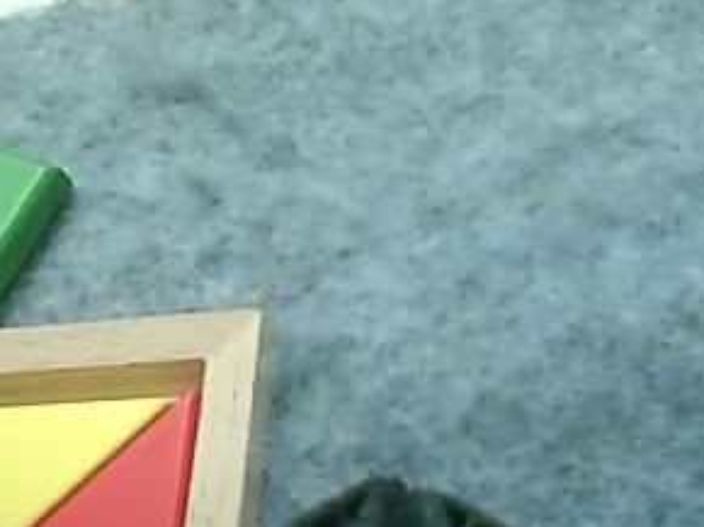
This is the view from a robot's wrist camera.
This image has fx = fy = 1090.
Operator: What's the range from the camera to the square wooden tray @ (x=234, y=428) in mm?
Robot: 183
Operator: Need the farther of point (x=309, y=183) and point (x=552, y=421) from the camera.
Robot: point (x=309, y=183)
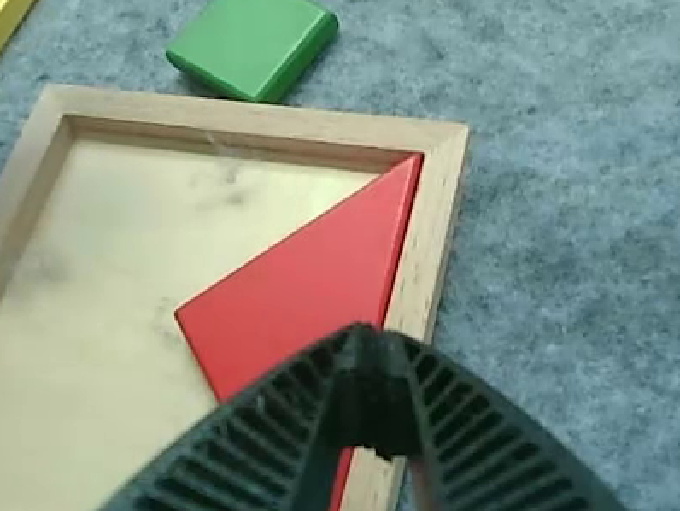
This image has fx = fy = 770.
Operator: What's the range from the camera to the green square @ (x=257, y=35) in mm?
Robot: 211
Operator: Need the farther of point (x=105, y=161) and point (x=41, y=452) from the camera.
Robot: point (x=105, y=161)
